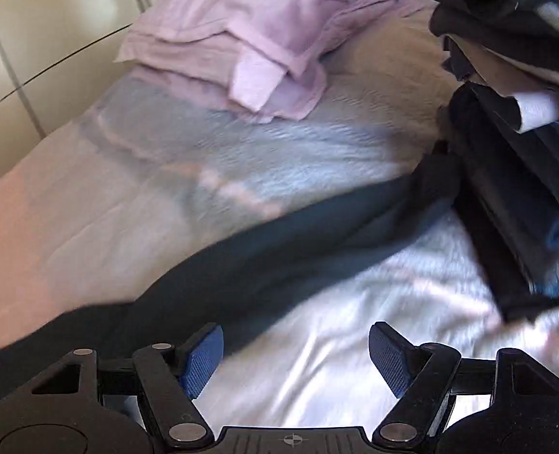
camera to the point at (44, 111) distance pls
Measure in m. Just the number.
1.496
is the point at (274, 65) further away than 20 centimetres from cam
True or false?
true
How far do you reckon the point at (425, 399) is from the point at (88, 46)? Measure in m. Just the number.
2.094
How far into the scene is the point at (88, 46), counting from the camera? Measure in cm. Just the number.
155.8
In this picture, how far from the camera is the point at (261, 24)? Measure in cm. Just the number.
40.3
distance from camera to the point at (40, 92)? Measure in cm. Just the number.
146.2
